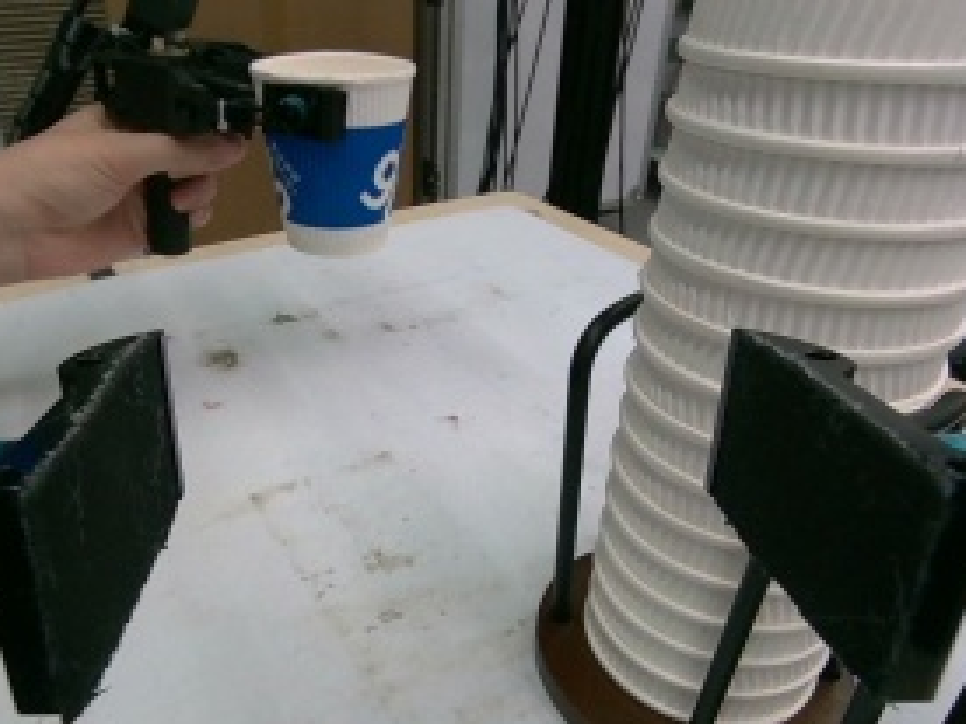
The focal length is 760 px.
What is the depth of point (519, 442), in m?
0.40
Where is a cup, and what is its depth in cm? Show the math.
Pixel: (337, 96)
Endpoints: (271, 153), (400, 153)
Size in pixels = 400 - 271 = 129 px
Real size ≈ 6.5 cm
Distance = focal length · real size / size in pixels = 760 · 6.5 / 129 = 38.3 cm
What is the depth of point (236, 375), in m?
0.46
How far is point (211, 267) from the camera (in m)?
0.61
